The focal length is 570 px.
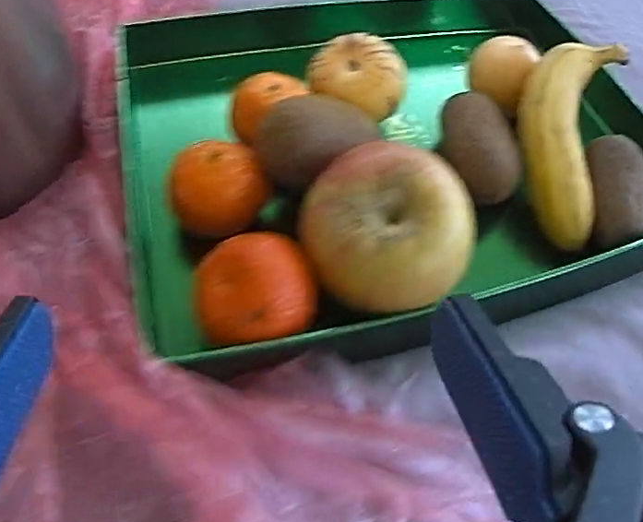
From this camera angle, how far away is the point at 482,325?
0.349 feet

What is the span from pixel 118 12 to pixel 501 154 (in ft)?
0.804

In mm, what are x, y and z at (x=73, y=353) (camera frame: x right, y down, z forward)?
(-85, 35, 184)

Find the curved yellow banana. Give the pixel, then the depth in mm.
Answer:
(550,146), 262 mm

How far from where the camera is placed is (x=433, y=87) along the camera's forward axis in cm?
33.3

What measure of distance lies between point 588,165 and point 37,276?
0.264 meters

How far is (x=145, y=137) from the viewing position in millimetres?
286

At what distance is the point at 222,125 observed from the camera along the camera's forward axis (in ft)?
0.972

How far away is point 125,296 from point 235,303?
4.3cm

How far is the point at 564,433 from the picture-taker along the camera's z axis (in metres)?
0.078

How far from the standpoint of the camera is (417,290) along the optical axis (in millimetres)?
205

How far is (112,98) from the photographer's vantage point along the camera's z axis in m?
0.271

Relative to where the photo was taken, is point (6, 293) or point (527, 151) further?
point (527, 151)

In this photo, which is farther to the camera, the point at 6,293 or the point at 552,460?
the point at 6,293

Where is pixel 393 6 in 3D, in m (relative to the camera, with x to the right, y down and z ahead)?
(0.051, -0.163, 0.342)

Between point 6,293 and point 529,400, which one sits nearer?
point 529,400

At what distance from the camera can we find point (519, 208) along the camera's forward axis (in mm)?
280

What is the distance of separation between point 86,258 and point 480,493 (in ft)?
0.580
